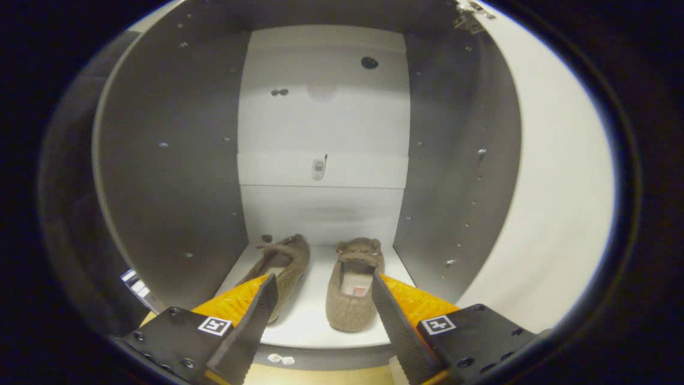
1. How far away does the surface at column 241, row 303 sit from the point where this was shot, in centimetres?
8.6
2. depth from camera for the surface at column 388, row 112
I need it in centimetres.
35.4
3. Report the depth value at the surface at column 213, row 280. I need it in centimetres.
23.2
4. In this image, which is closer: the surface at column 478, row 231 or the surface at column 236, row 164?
surface at column 478, row 231
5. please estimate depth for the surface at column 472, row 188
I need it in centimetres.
19.1
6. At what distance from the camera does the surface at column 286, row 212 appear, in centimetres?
39.8
